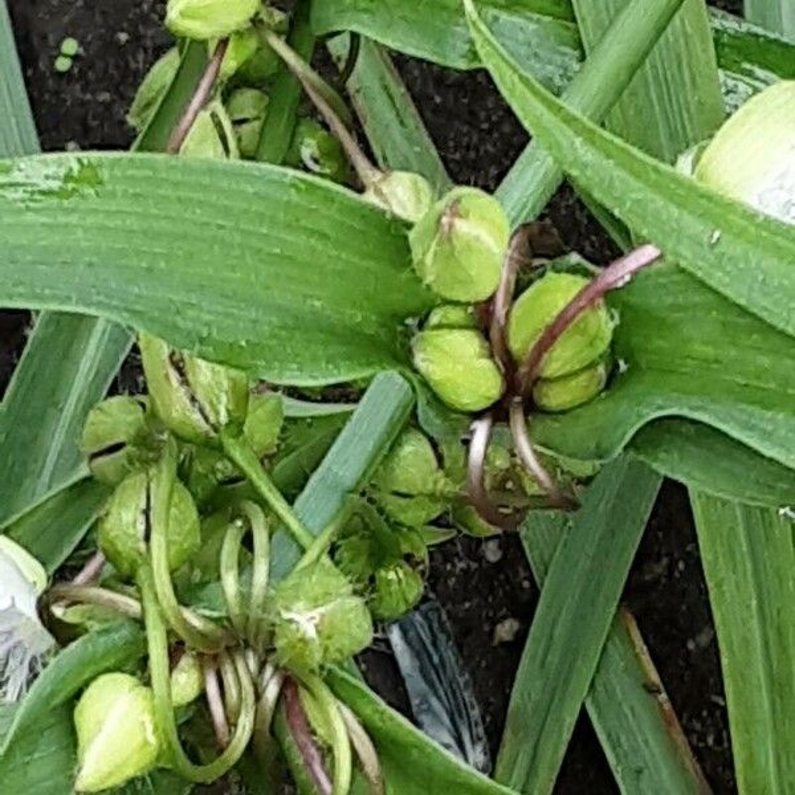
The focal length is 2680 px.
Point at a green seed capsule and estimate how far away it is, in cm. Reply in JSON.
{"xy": [114, 733], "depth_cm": 20.4}
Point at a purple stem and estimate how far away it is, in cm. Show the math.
Position in the image: (581, 306)
Opposite edges: (517, 392), (647, 244)
Apparent span = √((647 - 517)² + (392 - 244)²) = 197 px
True span ≈ 1.5 cm
Distance = focal length · true span / apparent span = 2680 · 1.5 / 197 = 20.4 cm
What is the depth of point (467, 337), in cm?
20.9
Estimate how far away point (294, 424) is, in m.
0.260
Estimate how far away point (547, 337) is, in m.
0.208
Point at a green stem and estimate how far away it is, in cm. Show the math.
Position in the image: (167, 704)
Opposite edges: (138, 571), (223, 773)
Apparent span = √((223 - 138)² + (773 - 571)²) = 219 px
True span ≈ 1.7 cm
Distance = focal length · true span / apparent span = 2680 · 1.7 / 219 = 20.8 cm
